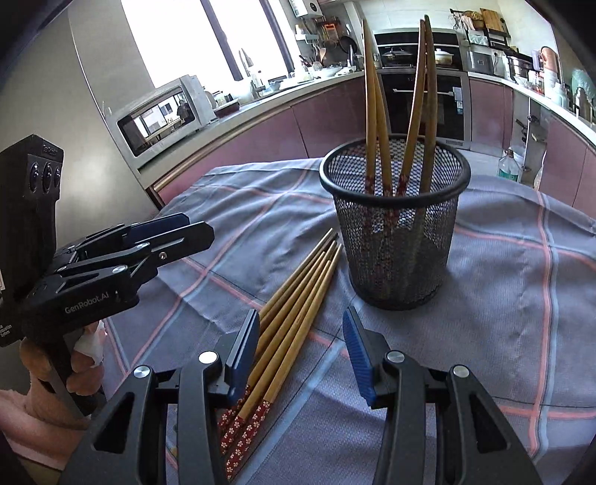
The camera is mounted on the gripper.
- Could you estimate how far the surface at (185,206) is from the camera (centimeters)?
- The surface at (185,206) sits about 39.0 cm away.
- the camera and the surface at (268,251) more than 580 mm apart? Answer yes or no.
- no
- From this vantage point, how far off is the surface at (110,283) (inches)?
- It's about 3.0 in away.
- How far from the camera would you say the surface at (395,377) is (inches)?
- Looks like 2.7 in.
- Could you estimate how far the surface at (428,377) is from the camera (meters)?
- Estimated at 0.068 m.
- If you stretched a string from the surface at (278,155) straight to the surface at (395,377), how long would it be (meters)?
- Roughly 0.972 m.
